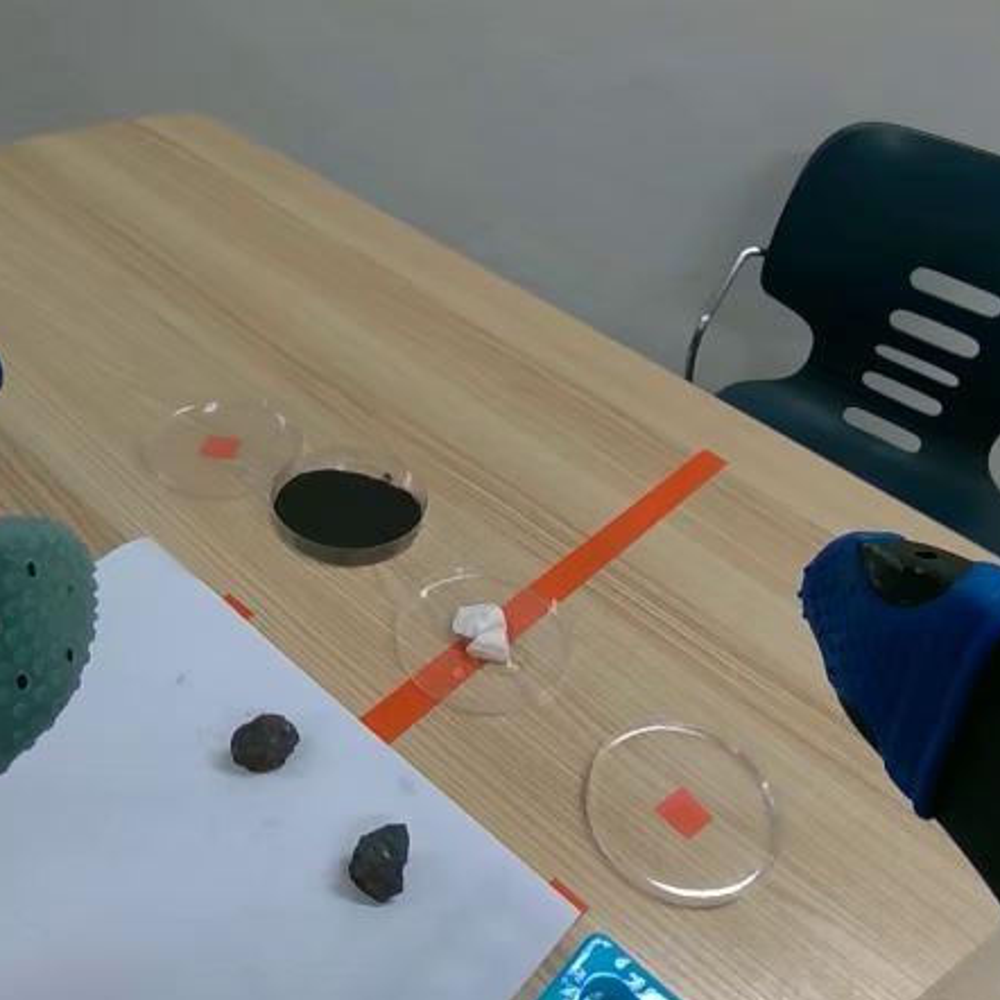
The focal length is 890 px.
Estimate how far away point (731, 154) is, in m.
1.28
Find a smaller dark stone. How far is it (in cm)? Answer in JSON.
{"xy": [381, 854], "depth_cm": 34.9}
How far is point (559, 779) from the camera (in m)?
0.41
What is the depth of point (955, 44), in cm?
110.8
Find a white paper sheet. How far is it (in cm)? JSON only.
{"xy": [136, 910], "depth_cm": 34.0}
